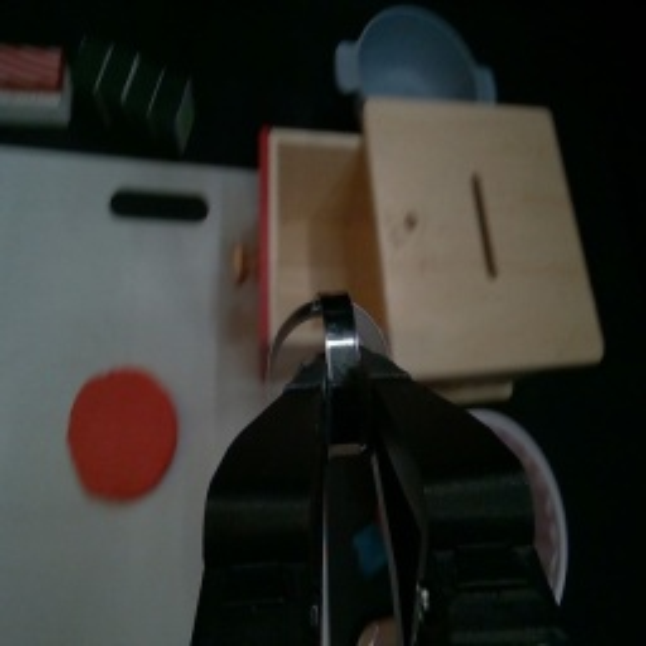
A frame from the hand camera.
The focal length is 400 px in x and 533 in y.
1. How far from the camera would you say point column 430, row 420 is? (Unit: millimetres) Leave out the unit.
90
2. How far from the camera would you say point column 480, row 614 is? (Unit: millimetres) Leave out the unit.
64
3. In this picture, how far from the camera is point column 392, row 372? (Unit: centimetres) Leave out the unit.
11.5
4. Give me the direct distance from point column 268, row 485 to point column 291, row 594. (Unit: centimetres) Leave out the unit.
1.4
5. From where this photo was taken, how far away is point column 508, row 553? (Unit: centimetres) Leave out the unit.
7.1
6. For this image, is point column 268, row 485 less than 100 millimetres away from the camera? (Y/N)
Y
